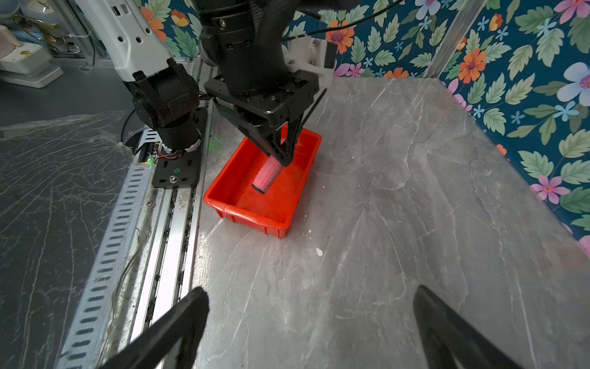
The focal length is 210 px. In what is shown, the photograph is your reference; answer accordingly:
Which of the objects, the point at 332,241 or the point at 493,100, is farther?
the point at 493,100

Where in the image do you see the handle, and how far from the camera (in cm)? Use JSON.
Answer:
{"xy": [268, 174], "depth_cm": 26.3}

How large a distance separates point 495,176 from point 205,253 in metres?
0.670

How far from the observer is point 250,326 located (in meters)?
0.284

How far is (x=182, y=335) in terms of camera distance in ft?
0.276

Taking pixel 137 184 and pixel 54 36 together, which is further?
pixel 54 36

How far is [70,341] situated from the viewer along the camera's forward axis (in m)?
0.252

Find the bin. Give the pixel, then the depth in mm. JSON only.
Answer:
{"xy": [255, 204], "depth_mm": 381}

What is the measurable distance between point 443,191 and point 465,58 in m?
0.482

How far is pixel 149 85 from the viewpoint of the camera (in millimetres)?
295

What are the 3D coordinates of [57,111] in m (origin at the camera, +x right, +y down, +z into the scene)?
(-0.526, -0.144, 0.452)

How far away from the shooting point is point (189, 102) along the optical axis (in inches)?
13.48

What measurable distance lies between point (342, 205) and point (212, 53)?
1.053 ft

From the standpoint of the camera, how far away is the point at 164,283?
0.298 meters

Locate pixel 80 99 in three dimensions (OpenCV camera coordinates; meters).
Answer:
(-0.508, -0.179, 0.481)

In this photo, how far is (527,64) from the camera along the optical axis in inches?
19.87

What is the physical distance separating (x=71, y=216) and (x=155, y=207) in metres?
0.121

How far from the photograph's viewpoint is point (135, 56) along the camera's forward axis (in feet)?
0.906
